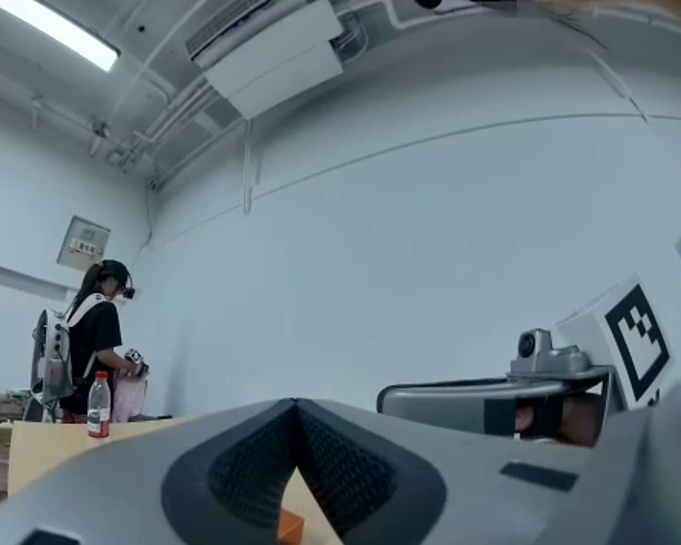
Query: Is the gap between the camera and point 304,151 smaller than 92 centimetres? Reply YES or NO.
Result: NO
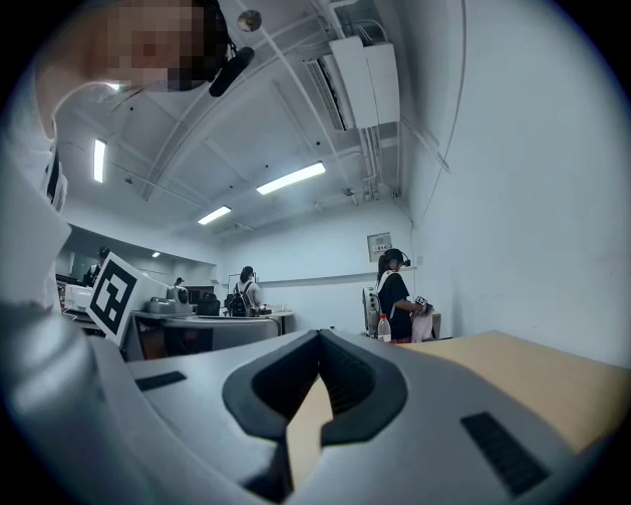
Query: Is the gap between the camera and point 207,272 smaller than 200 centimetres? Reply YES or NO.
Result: NO
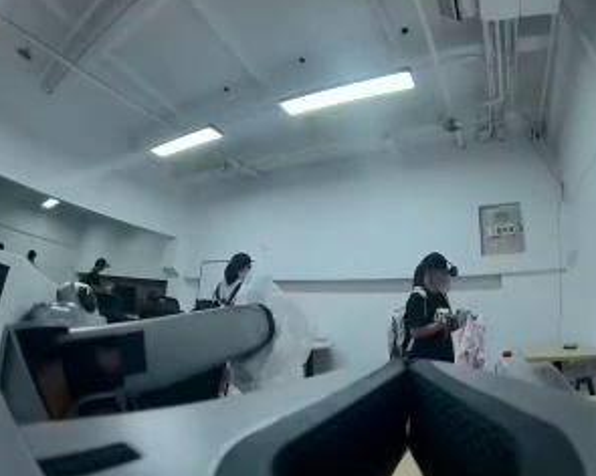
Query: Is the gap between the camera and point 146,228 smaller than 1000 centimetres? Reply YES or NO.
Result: YES
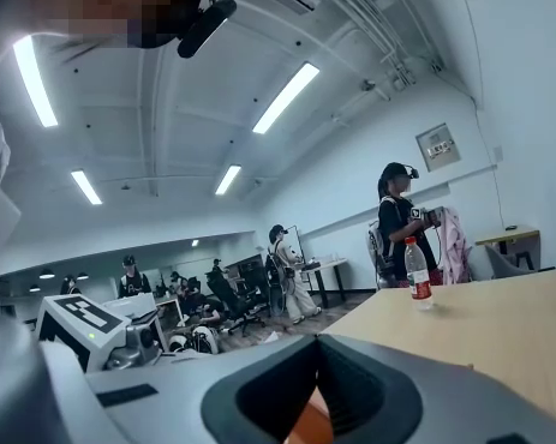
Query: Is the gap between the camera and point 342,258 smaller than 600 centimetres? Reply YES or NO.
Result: YES
